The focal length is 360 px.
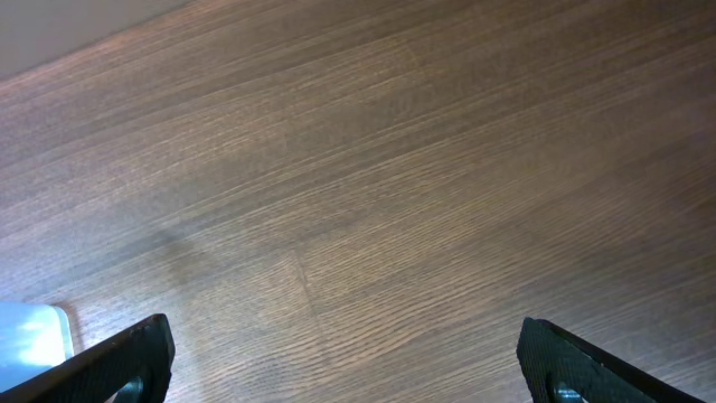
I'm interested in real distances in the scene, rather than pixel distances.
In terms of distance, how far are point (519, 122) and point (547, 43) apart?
0.294ft

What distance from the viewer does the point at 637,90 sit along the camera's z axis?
31.8cm

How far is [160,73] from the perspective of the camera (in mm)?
356

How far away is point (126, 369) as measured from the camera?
75mm

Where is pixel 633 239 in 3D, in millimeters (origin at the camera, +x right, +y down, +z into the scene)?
(220, 31, 283)

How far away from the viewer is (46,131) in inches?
13.60

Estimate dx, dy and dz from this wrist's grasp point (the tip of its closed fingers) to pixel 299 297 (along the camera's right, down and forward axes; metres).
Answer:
(-0.044, 0.042, 0.193)

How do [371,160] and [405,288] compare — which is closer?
[405,288]

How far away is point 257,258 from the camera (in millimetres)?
298

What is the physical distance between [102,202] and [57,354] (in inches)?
4.97

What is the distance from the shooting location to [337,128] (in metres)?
0.327

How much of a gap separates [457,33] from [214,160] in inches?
10.15

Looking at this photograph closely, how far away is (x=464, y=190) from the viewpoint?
0.994 ft

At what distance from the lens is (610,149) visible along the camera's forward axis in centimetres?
30.5

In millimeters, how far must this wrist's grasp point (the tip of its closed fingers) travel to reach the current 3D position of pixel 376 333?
194

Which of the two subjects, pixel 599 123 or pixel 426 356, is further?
pixel 599 123

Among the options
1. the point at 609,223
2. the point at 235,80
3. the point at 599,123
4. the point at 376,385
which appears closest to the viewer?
the point at 376,385

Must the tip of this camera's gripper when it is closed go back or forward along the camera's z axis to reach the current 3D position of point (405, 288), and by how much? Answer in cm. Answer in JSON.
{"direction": "forward", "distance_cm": 19.0}

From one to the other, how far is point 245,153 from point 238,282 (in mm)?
113

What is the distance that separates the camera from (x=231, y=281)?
0.295 metres

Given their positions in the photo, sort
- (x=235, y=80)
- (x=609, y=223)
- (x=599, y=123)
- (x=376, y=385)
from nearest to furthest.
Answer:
(x=376, y=385) → (x=609, y=223) → (x=599, y=123) → (x=235, y=80)

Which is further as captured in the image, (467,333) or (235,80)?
(235,80)

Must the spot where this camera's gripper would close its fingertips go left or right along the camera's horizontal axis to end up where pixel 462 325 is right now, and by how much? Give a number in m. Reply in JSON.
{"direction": "right", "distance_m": 0.082}

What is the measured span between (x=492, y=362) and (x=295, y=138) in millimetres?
241

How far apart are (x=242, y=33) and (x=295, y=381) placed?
1.065ft

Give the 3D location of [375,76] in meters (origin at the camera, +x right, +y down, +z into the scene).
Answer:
(0.019, -0.115, 0.339)

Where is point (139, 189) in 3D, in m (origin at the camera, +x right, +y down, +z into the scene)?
(-0.193, -0.009, 0.322)
